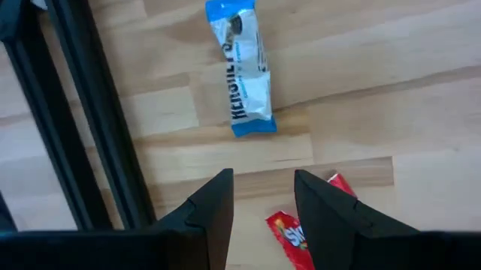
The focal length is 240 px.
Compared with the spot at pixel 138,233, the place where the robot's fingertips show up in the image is higher.
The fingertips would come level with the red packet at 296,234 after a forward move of 5.0 cm.
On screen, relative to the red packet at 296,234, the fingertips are higher.
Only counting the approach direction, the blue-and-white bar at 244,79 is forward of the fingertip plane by 6.6 cm.
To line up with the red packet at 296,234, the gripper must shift right.
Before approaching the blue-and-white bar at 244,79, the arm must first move 0.9 cm to the left and 3.7 cm up.
